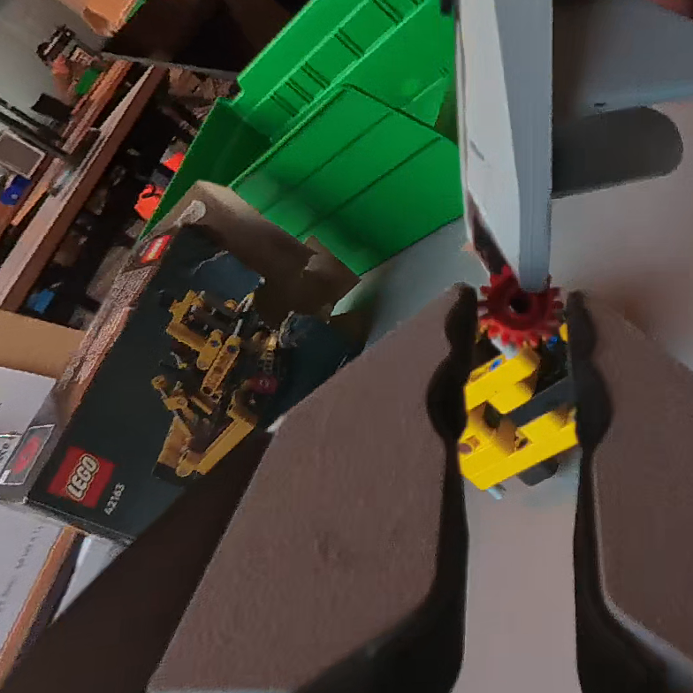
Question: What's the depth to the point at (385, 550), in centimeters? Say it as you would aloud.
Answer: Eight centimetres

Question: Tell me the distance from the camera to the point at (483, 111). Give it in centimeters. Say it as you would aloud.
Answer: Fifteen centimetres

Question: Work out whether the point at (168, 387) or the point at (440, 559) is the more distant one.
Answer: The point at (168, 387)

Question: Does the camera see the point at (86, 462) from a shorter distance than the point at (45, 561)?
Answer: Yes

